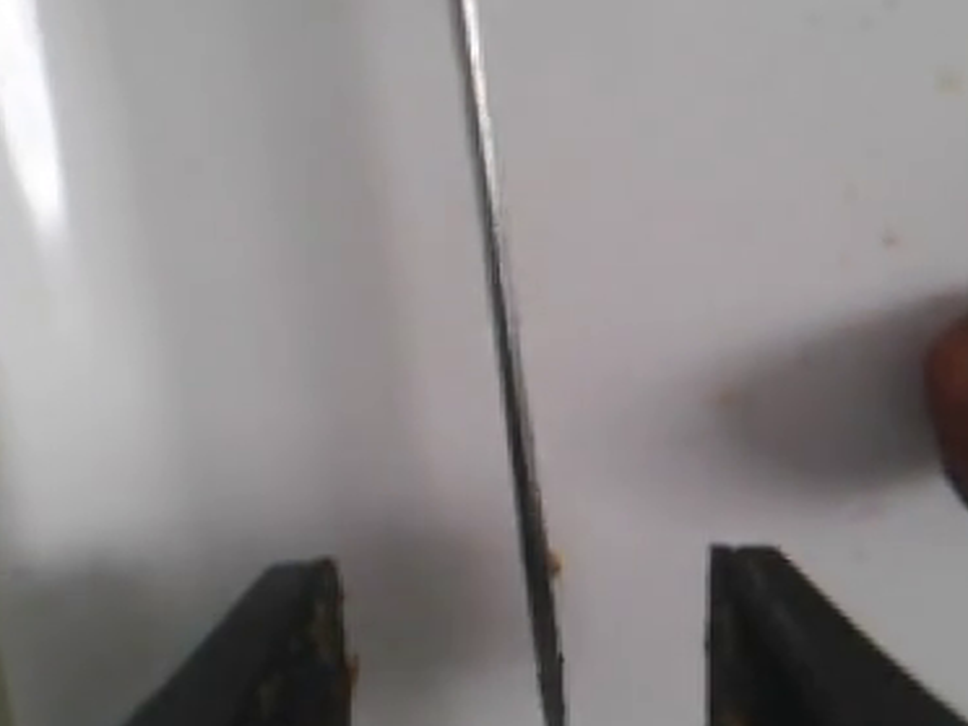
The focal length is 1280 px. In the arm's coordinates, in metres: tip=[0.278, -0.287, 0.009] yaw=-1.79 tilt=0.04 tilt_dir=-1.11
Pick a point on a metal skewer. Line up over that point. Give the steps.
Metal skewer: pixel (511, 308)
Spot straight below the gripper: (513, 550)
Gap right in the image: about -0.001 m
Gap up in the image: about 0.026 m
Image right, in the arm's axes = (cos(yaw), sin(yaw)) = (cos(-1.79), sin(-1.79)) = (-0.217, -0.976)
Image up, in the arm's axes = (-sin(yaw), cos(yaw)) = (0.976, -0.217)
Move = gap right * image right + gap up * image up = -0.001 * (-0.217, -0.976) + 0.026 * (0.976, -0.217) = (0.026, -0.005) m
New position = tip + move = (0.278, -0.287) + (0.026, -0.005) = (0.304, -0.292) m
Distance to move = sqrt(0.026^2 + (-0.005)^2) = 0.026 m
Lined up before the move (within 0.02 m)? 0.026 >= 0.02, so no
